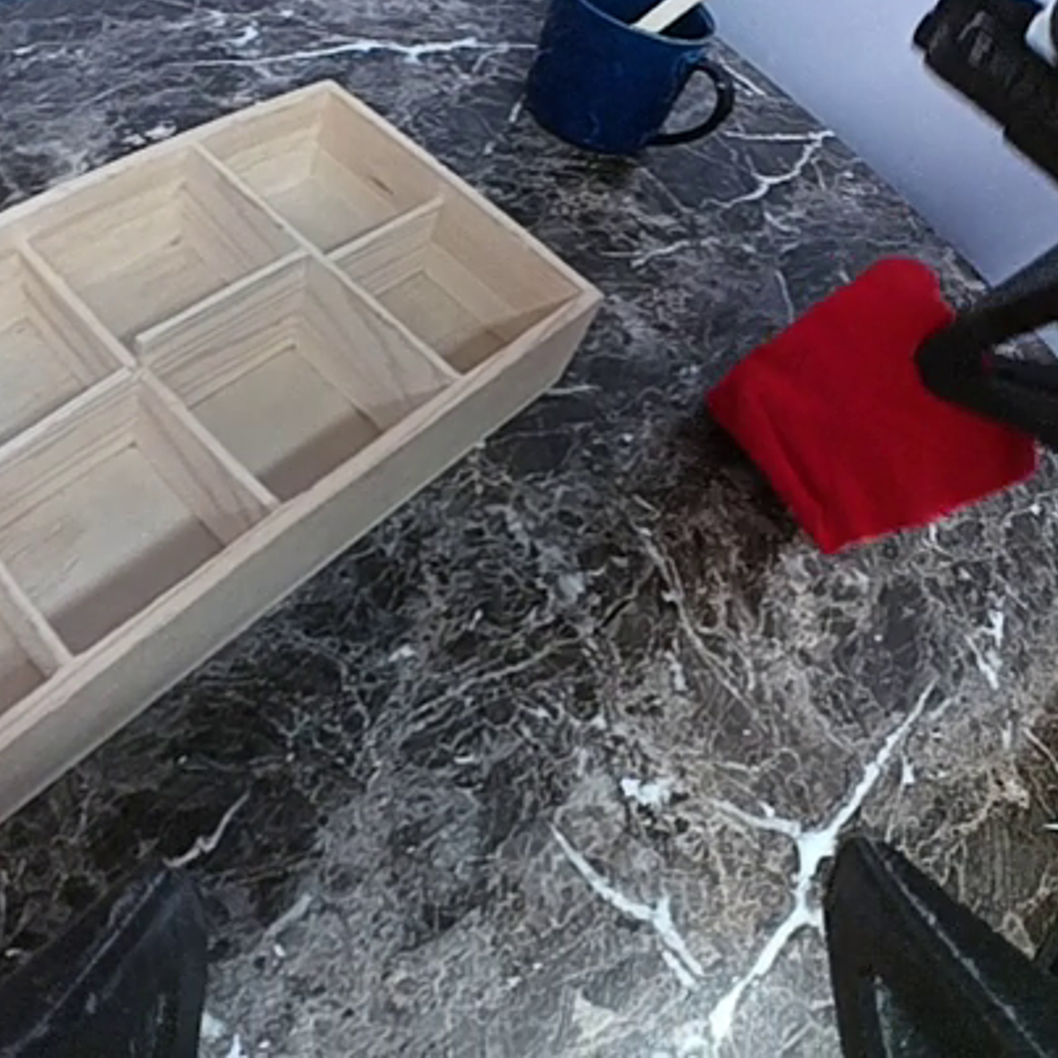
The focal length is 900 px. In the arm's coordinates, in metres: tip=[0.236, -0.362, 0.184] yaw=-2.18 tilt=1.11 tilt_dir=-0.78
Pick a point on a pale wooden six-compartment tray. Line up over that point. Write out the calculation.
Pale wooden six-compartment tray: pixel (3, 486)
Spot straight below the gripper: (322, 976)
Gap right in the picture ≈ -0.116 m
Gap up in the picture ≈ 0.130 m
Picture right, in the arm's axes = (cos(yaw), sin(yaw)) = (cos(-2.18), sin(-2.18)) = (-0.572, -0.820)
Picture up, in the arm's axes = (-sin(yaw), cos(yaw)) = (0.820, -0.572)
Move = gap right × picture right + gap up × picture up = -0.116 × (-0.572, -0.820) + 0.130 × (0.820, -0.572) = (0.173, 0.021) m
New position = tip + move = (0.236, -0.362) + (0.173, 0.021) = (0.409, -0.341) m
Distance to move = √(0.173² + 0.021²) = 0.174 m
Lined up already (within 0.02 m)? 0.174 ≥ 0.02, so no
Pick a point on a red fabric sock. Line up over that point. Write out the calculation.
Red fabric sock: pixel (867, 455)
Spot straight below the gripper: (322, 976)
Gap right in the picture ≈ 0.158 m
Gap up in the picture ≈ 0.155 m
Picture right, in the arm's axes = (cos(yaw), sin(yaw)) = (cos(-2.18), sin(-2.18)) = (-0.572, -0.820)
Picture up, in the arm's axes = (-sin(yaw), cos(yaw)) = (0.820, -0.572)
Move = gap right × picture right + gap up × picture up = 0.158 × (-0.572, -0.820) + 0.155 × (0.820, -0.572) = (0.037, -0.218) m
New position = tip + move = (0.236, -0.362) + (0.037, -0.218) = (0.273, -0.580) m
Distance to move = √(0.037² + (-0.218)²) = 0.221 m
Lined up already (within 0.02 m)? 0.221 ≥ 0.02, so no
